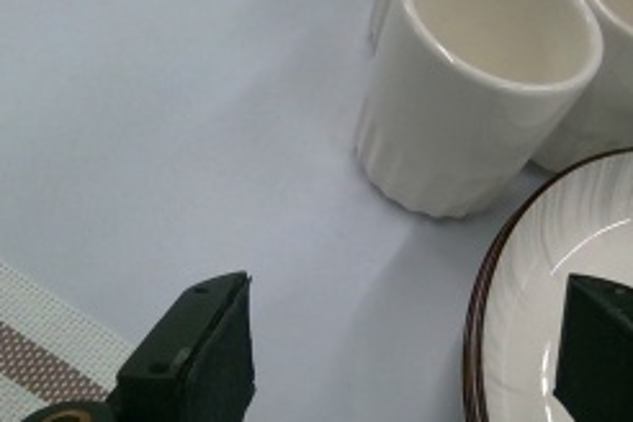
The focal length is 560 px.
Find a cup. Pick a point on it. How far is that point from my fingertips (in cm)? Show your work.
Where the fingertips would meet: at (405, 320), depth: about 11.4 cm
Cup: at (461, 145), depth: about 16.7 cm
Forward = object depth - fingertip depth = 16.7 - 11.4 = 5.3 cm
Right of the fingertips: about 2.2 cm
Down from the fingertips: about -4.9 cm
Straight-line distance = sqrt(forward^2 + right^2 + down^2) = sqrt(5.3^2 + 2.2^2 + (-4.9)^2) = 7.5 cm
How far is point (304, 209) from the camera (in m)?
0.197
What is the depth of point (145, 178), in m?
0.189
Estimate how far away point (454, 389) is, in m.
0.180
